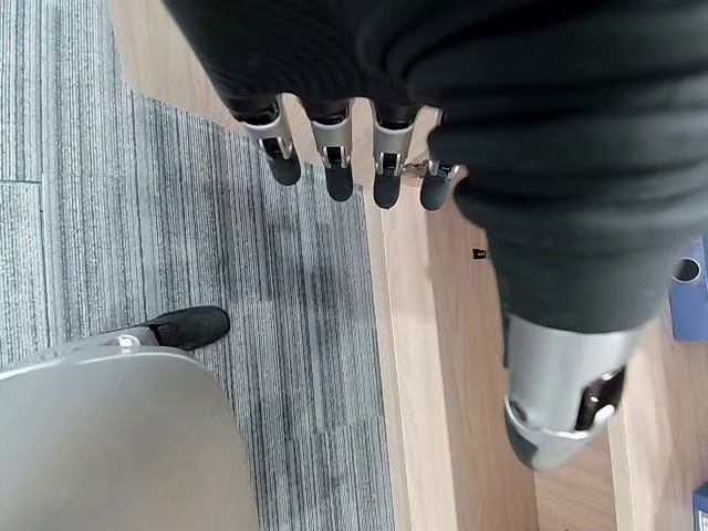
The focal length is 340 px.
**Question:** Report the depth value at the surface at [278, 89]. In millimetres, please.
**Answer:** 82 millimetres

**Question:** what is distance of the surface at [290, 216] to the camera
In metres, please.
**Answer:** 0.636 metres

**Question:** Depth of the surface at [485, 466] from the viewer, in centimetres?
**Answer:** 71.1 centimetres

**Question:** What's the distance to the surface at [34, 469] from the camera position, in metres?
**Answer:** 0.127 metres

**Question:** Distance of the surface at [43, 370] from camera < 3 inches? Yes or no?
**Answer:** no

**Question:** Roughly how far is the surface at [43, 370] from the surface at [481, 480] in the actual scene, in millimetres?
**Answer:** 766 millimetres

